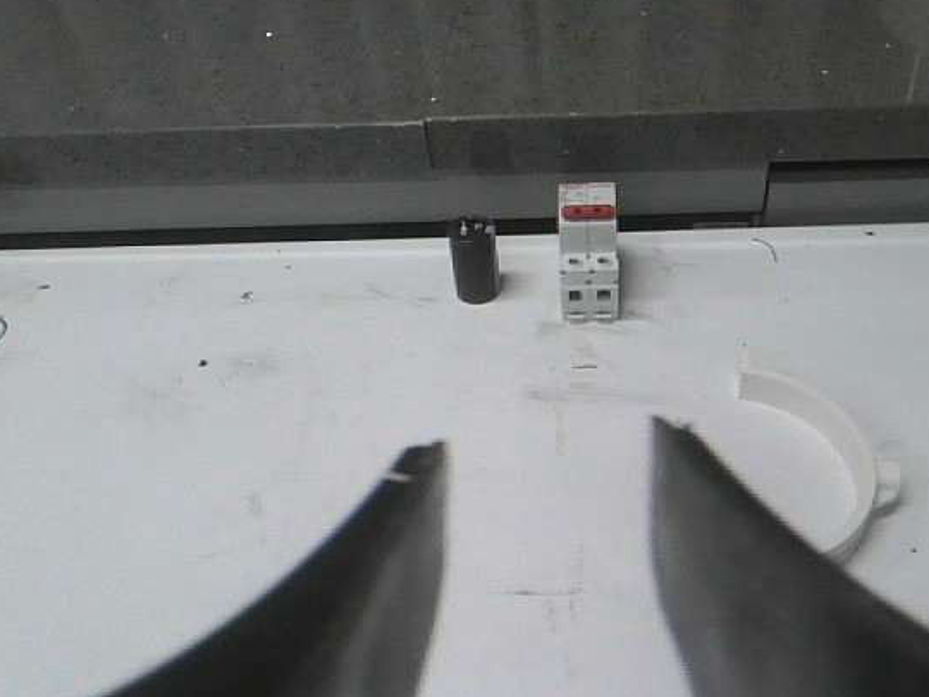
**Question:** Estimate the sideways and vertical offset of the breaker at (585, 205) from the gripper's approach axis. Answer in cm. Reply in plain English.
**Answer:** The alignment correction needed for the breaker at (585, 205) in the gripper's own frame is 2.3cm right and 6.8cm down.

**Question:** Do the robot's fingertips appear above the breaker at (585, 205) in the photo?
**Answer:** No.

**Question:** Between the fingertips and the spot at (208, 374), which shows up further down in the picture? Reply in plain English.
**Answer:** In the picture, the fingertips appear further down.

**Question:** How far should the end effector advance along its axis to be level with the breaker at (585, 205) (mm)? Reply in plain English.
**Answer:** Along the gripper's pointing direction, the breaker at (585, 205) lies ahead of the fingertips by 384mm.

